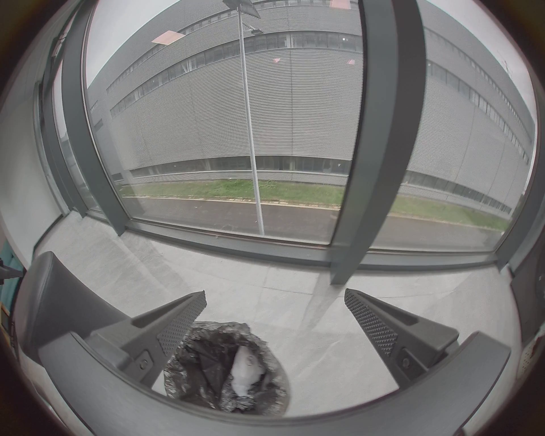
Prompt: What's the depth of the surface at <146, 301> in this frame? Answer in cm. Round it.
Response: 48cm.

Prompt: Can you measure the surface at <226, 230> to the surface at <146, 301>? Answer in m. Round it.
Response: 0.51m.

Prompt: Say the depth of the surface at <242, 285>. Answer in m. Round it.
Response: 0.57m.

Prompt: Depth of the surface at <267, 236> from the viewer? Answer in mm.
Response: 686mm.

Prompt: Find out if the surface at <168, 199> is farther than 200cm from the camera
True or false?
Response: False.

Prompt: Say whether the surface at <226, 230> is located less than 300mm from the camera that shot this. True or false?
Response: False.

